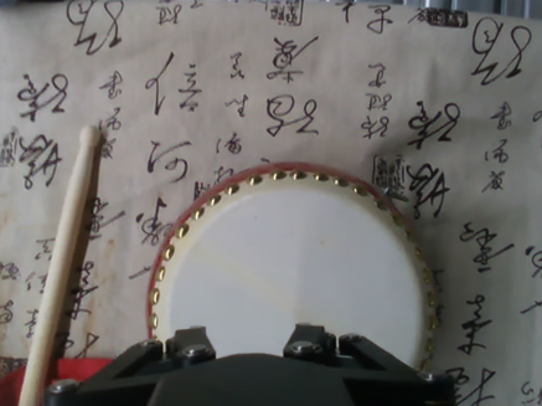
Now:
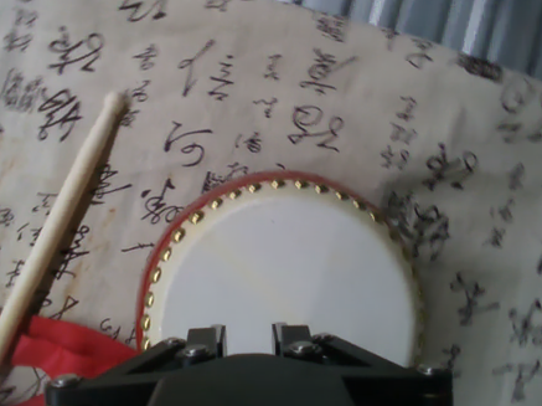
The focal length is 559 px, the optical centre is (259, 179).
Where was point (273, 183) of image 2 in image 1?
[251, 180]
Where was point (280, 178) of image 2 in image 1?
[257, 174]
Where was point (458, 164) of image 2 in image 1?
[440, 118]
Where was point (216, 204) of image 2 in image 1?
[198, 214]
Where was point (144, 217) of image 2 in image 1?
[144, 241]
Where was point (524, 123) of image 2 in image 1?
[498, 62]
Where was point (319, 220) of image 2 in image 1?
[303, 206]
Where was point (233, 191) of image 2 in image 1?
[213, 198]
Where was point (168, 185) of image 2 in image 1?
[160, 204]
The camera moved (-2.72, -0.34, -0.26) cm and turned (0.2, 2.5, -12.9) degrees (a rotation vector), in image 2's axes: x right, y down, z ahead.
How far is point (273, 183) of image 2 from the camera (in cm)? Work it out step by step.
Same point in image 1: (251, 180)
Lens distortion: small
With the camera's turn undone = (251, 180) rotated by (-0.2, -2.5, 12.9) degrees = (227, 177)
Shift in x = 227 - 273 = -46 px
Pixels from centre = 227 - 259 = -32 px
Depth = (focal length * move right - pixels from centre * move ahead) / shift = (559 * (-2.72) - (-32) * (-0.26)) / (-46) = (-1520.48 - 8.32) / (-46) = -1528.8 / (-46) = 33.2 cm
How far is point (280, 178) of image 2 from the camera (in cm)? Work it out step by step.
Same point in image 1: (257, 174)
Lens distortion: small
With the camera's turn undone = (257, 174) rotated by (-0.2, -2.5, 12.9) degrees = (234, 173)
Shift in x = 234 - 280 = -46 px
Pixels from centre = 234 - 259 = -25 px
Depth = (focal length * move right - pixels from centre * move ahead) / shift = (559 * (-2.72) - (-25) * (-0.26)) / (-46) = (-1520.48 - 6.5) / (-46) = -1526.98 / (-46) = 33.2 cm
